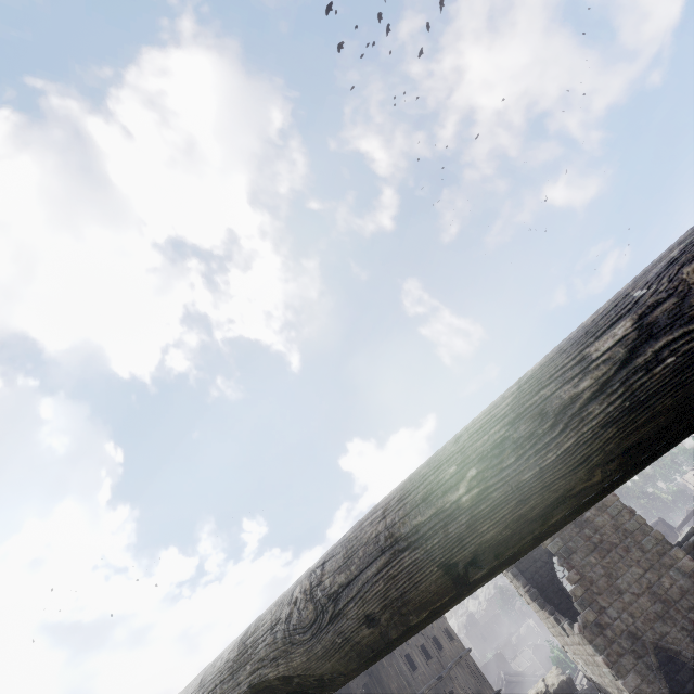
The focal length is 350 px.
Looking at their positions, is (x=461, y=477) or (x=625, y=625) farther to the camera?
(x=625, y=625)

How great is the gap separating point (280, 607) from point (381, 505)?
73 centimetres

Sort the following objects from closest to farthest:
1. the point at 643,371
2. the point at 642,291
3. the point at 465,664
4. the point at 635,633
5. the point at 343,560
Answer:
1. the point at 643,371
2. the point at 642,291
3. the point at 343,560
4. the point at 635,633
5. the point at 465,664

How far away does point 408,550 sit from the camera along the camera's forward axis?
1.28m

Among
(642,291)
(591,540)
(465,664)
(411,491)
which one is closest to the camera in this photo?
(642,291)

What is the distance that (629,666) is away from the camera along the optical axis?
1382 cm

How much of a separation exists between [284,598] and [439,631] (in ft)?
111

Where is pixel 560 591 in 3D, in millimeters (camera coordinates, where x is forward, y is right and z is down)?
(19938, 12243, 14050)

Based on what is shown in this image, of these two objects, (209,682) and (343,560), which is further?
(209,682)

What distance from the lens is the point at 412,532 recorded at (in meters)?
1.29

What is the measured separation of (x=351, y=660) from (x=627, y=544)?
839 inches

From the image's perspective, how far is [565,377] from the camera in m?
1.13

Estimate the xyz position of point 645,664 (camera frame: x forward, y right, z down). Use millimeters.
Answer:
(13750, 11838, 12568)

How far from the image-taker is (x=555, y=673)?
26.7 meters

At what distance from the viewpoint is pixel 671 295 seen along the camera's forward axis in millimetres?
1018

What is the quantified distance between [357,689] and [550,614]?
41.5ft

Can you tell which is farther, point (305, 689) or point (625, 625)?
point (625, 625)

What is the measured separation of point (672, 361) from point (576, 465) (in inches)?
15.6

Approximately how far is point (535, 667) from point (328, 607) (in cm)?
9948

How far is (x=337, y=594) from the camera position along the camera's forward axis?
4.65ft

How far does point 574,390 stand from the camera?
1.10m

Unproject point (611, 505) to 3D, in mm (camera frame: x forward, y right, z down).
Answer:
(17297, 13162, 7919)

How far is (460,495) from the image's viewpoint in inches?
48.3
